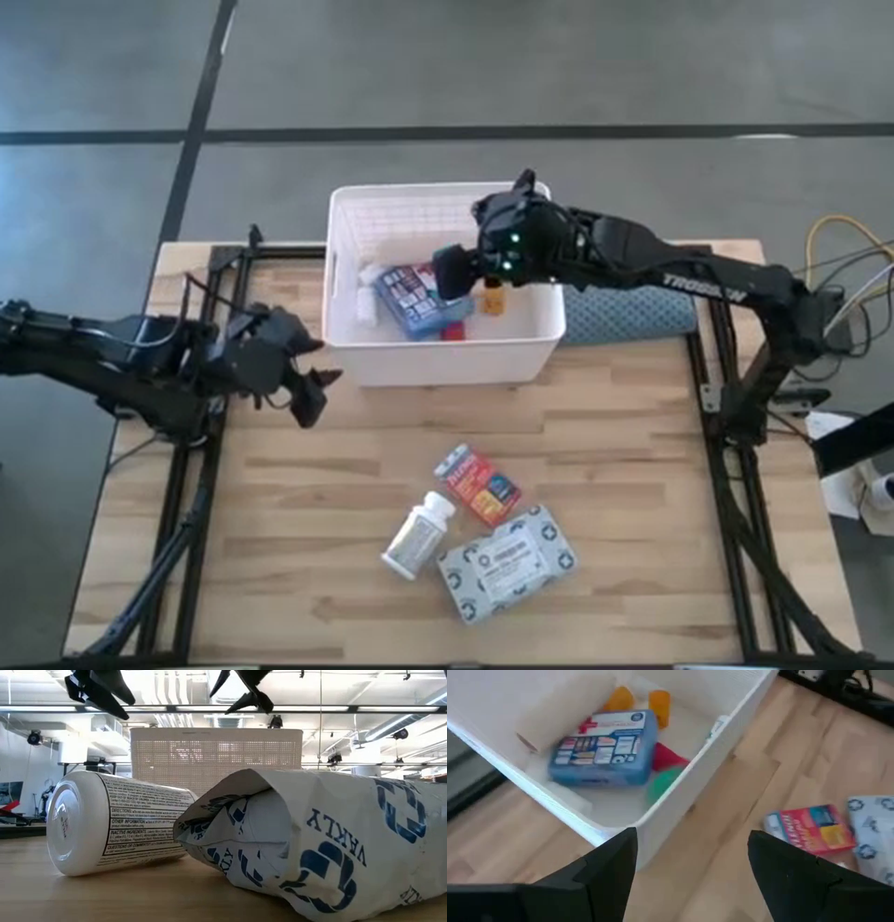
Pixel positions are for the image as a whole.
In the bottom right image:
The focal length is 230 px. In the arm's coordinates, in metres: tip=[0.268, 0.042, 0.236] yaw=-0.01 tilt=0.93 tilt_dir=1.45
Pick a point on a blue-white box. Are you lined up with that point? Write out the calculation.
Blue-white box: at (604, 747)
Spot straight below the gripper: (656, 905)
Gap right in the picture: about -0.093 m
Gap up in the picture: about 0.212 m
Picture right, in the arm's axes = (cos(yaw), sin(yaw)) = (cos(-0.01), sin(-0.01)) = (1.000, -0.010)
Picture up, in the arm's axes = (-sin(yaw), cos(yaw)) = (0.010, 1.000)
Move = gap right * picture right + gap up * picture up = -0.093 * (1.000, -0.010) + 0.212 * (0.010, 1.000) = (-0.091, 0.213) m
Target = tip + move = (0.268, 0.042) + (-0.091, 0.213) = (0.177, 0.255) m
Length of the move = sqrt((-0.091)^2 + 0.213^2) = 0.232 m
Lined up (within 0.02 m)? 0.232 >= 0.02, so no
